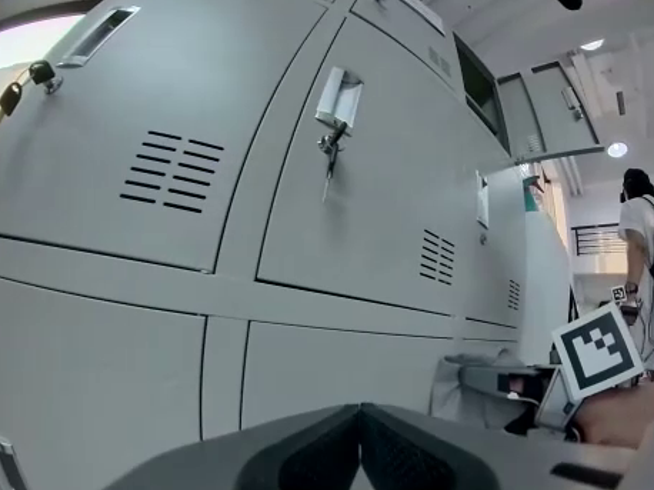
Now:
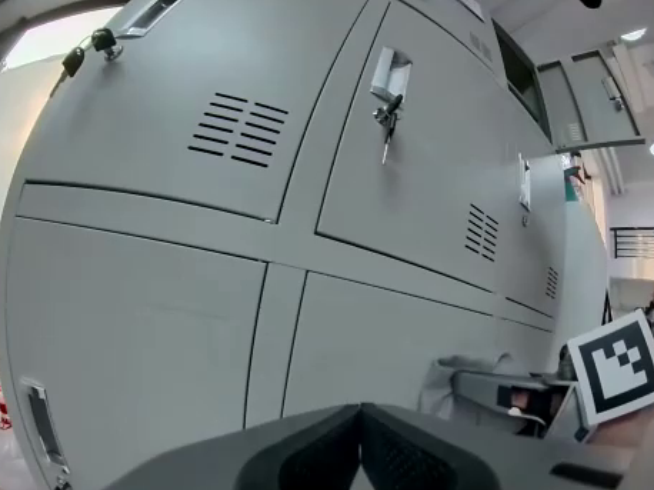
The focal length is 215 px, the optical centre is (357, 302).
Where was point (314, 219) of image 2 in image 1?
[254, 265]
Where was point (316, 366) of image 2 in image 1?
[268, 413]
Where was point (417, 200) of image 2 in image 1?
[366, 233]
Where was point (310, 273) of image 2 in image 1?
[252, 322]
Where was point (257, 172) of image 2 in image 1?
[191, 218]
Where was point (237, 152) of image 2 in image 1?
[170, 197]
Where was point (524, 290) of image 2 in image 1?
[485, 307]
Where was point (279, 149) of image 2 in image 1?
[213, 191]
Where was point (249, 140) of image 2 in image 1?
[182, 183]
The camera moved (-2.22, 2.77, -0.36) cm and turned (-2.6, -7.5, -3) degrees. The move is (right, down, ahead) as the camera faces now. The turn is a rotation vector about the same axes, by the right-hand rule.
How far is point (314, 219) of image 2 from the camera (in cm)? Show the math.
Same point in image 1: (254, 265)
Lens distortion: small
Corrected for the turn = (254, 265) rotated by (2.6, 7.5, 3) degrees = (288, 253)
Parallax in y = 253 - 219 = 34 px
Pixels from centre = 253 - 302 = -49 px
Depth = (focal length * move down - pixels from centre * move ahead) / parallax = (215 * 2.77 - (-49) * (-0.36)) / 34 = (595.55 - 17.64) / 34 = 577.91 / 34 = 17.0 cm
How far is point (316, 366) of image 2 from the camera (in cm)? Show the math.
Same point in image 1: (268, 413)
Lens distortion: too large to triangulate
Depth by eye ~ 17.8 cm
